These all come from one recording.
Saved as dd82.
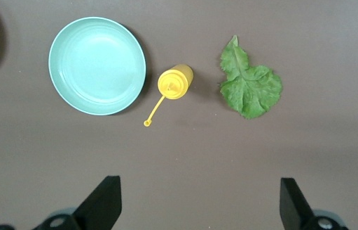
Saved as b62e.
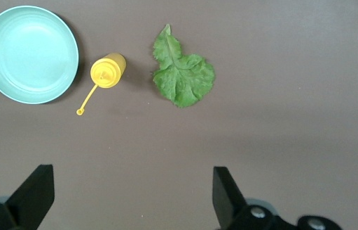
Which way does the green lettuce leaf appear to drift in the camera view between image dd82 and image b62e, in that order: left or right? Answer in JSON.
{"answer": "left"}
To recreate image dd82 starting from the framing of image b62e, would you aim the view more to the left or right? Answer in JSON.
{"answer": "left"}
